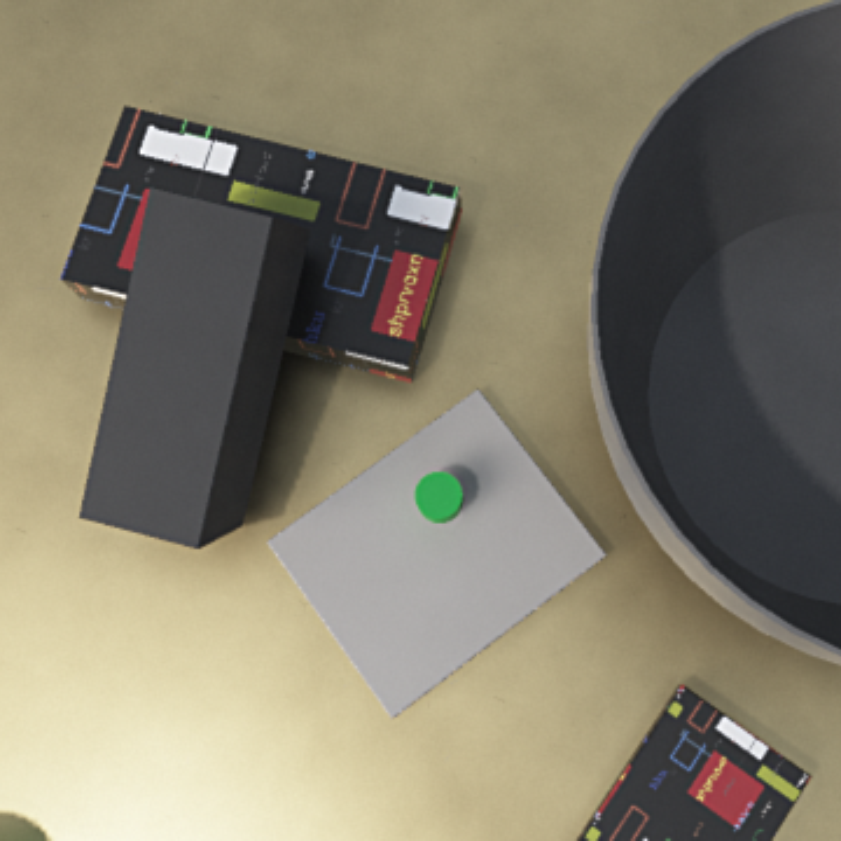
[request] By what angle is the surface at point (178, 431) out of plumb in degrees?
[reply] 72
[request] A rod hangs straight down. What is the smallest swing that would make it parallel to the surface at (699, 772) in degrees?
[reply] 90
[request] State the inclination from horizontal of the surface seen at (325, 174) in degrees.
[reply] 0
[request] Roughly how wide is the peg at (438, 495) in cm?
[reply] 1.7
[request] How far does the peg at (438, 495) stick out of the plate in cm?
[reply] 1.2
